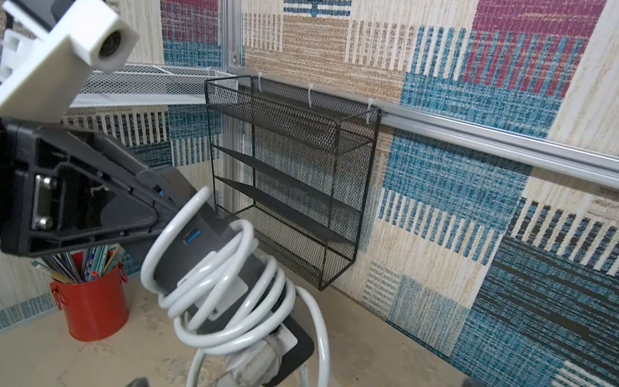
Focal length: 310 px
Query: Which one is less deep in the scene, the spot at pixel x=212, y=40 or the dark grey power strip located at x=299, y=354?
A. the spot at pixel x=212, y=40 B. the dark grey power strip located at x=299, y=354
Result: B
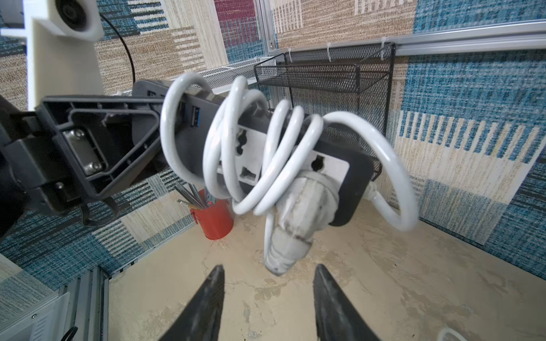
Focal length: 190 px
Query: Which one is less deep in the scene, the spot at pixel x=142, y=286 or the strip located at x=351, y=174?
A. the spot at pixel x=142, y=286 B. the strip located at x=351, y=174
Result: B
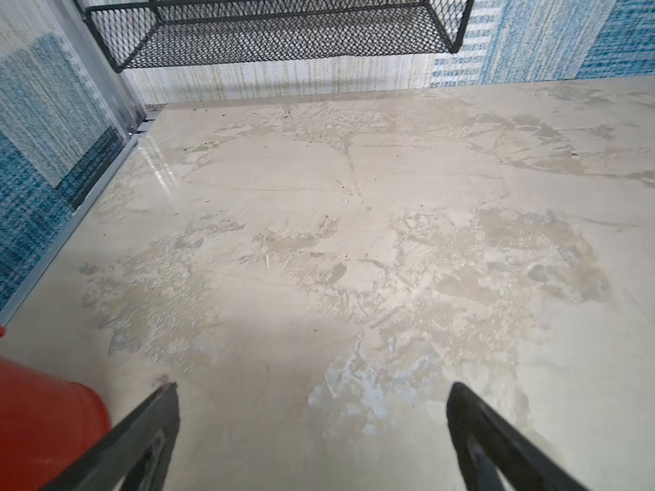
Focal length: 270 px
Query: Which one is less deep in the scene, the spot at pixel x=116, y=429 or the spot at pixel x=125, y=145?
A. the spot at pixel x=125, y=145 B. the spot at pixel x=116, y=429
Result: B
